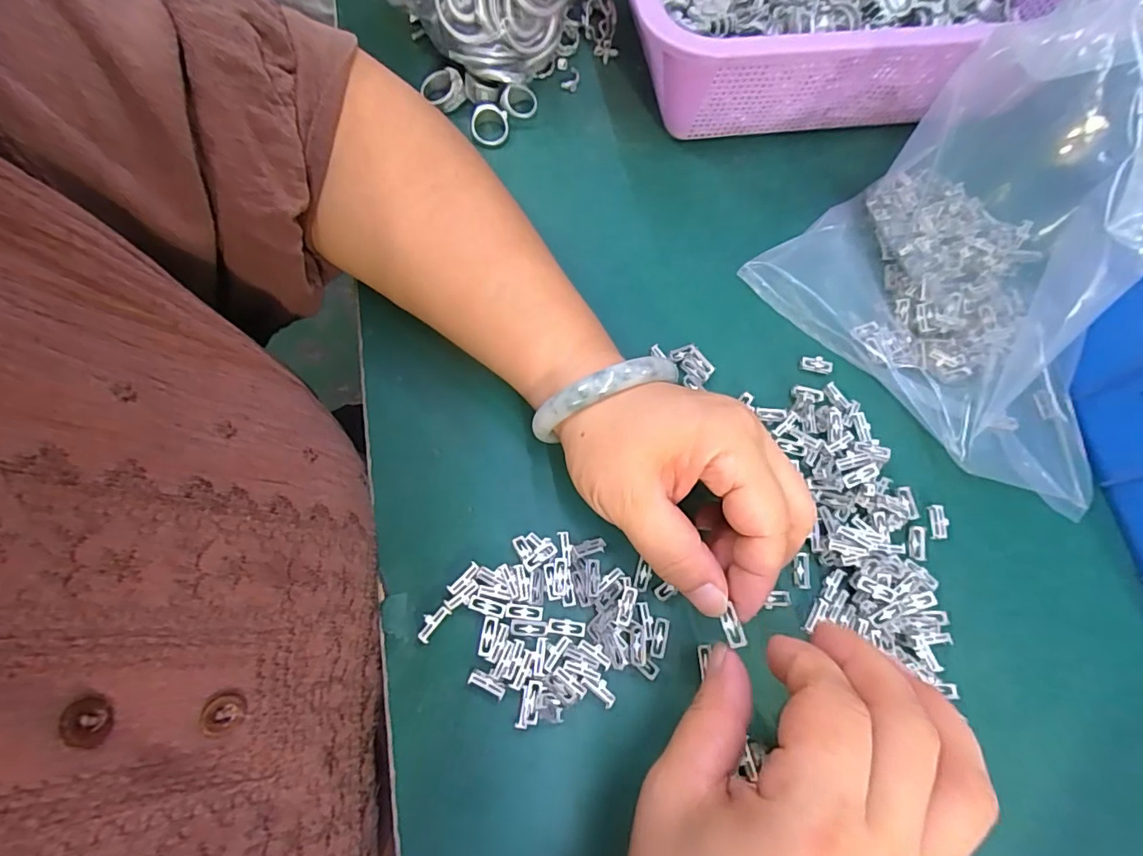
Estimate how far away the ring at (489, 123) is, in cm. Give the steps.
Edges: (489, 103), (489, 148)
True span ≈ 2.9 cm
Span in the image = 148 - 103 = 45 px
Focal length ≈ 520 px
Distance = focal length × true span / span in the image = 520 × 2.9 / 45 = 33.5 cm
